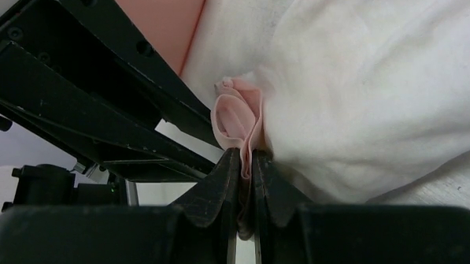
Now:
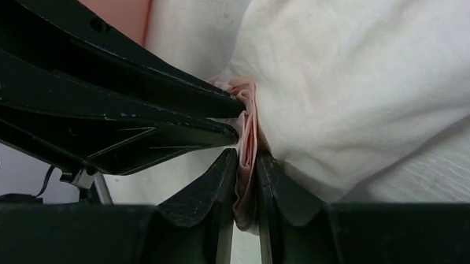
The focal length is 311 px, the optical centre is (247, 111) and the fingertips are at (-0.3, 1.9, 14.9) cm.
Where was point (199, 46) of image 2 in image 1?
[242, 49]
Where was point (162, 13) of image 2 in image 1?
[213, 15]
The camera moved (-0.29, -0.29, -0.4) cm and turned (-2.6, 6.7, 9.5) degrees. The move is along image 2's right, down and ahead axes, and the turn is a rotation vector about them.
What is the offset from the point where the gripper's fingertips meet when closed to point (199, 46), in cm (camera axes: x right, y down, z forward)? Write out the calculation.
Match in image 1: (242, 49)
Lens distortion: small
Without the rotation = (242, 49) rotated by (2.6, -6.7, -9.5) degrees = (194, 38)
Parallax in y = 38 - 46 = -8 px, too small to triangulate
Depth by eye ≈ 21.6 cm
Right of the camera = (x - centre x) × depth / focal length = (199 - 247) × 21.6 / 311 = -3.3 cm
Down from the camera = (y - centre y) × depth / focal length = (46 - 111) × 21.6 / 311 = -4.5 cm
From the fingertips = (right, down, depth) - fingertips = (-3.3, -4.5, 21.6) - (-0.3, 1.9, 14.9) = (-3.0, -6.4, 6.7) cm
Would the fingertips close on that exact spot? no
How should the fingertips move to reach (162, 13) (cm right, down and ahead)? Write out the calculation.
Match in image 1: (213, 15)
Lens distortion: small
Without the rotation = (213, 15) rotated by (2.6, -6.7, -9.5) degrees = (158, 7)
Parallax in y = 7 - 13 = -6 px, too small to triangulate
Depth by eye ≈ 27.3 cm
Right of the camera = (x - centre x) × depth / focal length = (162 - 247) × 27.3 / 311 = -7.5 cm
Down from the camera = (y - centre y) × depth / focal length = (13 - 111) × 27.3 / 311 = -8.6 cm
From the fingertips = (right, down, depth) - fingertips = (-7.5, -8.6, 27.3) - (-0.3, 1.9, 14.9) = (-7.2, -10.5, 12.4) cm
Would the fingertips close on that exact spot? no
